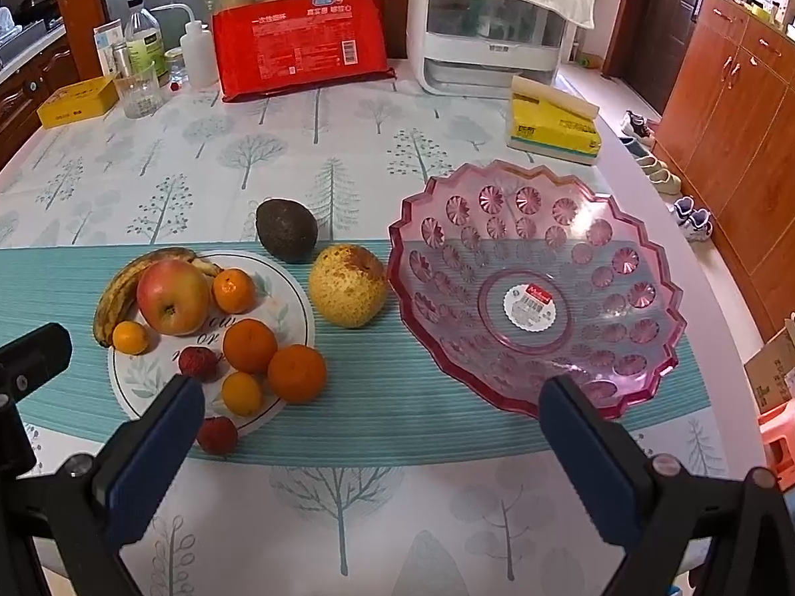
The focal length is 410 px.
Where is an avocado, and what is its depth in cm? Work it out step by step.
Position in the image: (286, 230)
Edge pixels: (281, 261), (290, 199)
Size in pixels = sqrt((290 - 281)^2 + (261 - 199)^2) = 63 px
Real size ≈ 6.1 cm
Depth = focal length * real size / size in pixels = 410 * 6.1 / 63 = 39.7 cm
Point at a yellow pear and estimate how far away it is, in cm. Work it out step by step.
Position in the image: (348, 286)
Edge pixels: (311, 267), (384, 304)
Size in pixels = sqrt((384 - 311)^2 + (304 - 267)^2) = 82 px
Real size ≈ 6.8 cm
Depth = focal length * real size / size in pixels = 410 * 6.8 / 82 = 34.0 cm
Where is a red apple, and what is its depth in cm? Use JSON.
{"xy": [171, 296], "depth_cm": 31.3}
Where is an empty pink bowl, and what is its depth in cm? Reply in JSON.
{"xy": [537, 287], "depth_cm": 38.2}
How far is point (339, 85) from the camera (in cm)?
66.0
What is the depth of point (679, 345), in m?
0.336
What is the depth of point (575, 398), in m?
0.094
